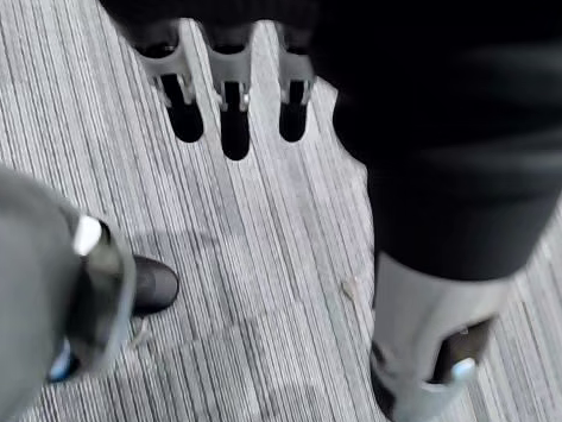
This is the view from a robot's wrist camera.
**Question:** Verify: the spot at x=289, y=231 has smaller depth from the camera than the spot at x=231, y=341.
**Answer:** no

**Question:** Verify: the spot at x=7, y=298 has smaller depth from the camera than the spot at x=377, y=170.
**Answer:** no

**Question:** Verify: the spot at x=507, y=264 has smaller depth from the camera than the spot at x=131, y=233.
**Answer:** yes

